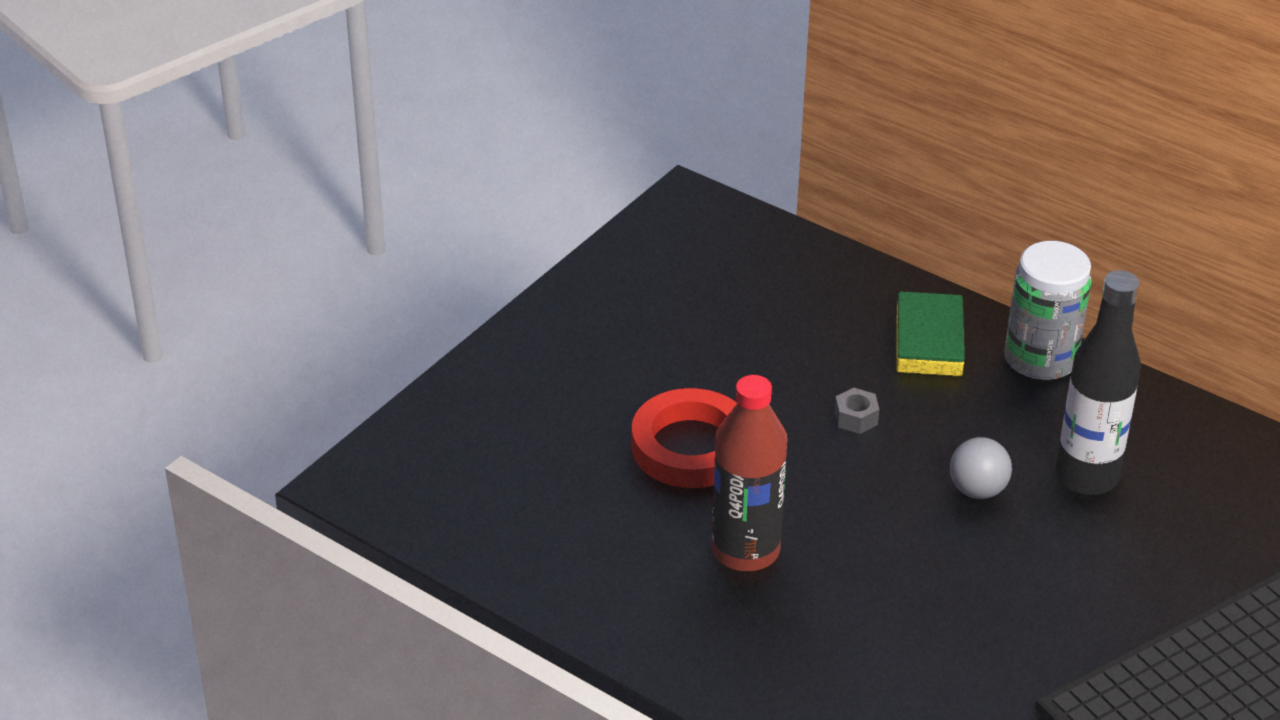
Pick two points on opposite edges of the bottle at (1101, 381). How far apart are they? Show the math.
Physical size ≈ 5.8 cm
Edges: (1071, 376), (1136, 388)
Apparent size = sqrt((1136 - 1071)^2 + (388 - 376)^2) = 66 px
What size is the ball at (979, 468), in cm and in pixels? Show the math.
Physical size ≈ 5.6 cm
Edges: (959, 489), (1002, 446)
Apparent size = sqrt((1002 - 959)^2 + (489 - 446)^2) = 61 px
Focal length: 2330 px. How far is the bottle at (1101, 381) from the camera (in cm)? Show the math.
Distance from the camera = focal length * physical size / apparent size = 2330 * 5.8 / 66 = 204.8 cm
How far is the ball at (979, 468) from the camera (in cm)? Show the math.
Distance from the camera = focal length * physical size / apparent size = 2330 * 5.6 / 61 = 213.9 cm
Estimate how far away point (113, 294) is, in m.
3.36
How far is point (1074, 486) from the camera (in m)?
2.17
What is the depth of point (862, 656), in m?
2.02
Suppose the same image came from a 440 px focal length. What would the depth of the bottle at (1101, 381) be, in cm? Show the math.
Distance from the camera = focal length * physical size / apparent size = 440 * 5.8 / 66 = 38.7 cm
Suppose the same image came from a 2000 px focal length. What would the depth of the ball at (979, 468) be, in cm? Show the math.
Distance from the camera = focal length * physical size / apparent size = 2000 * 5.6 / 61 = 183.6 cm
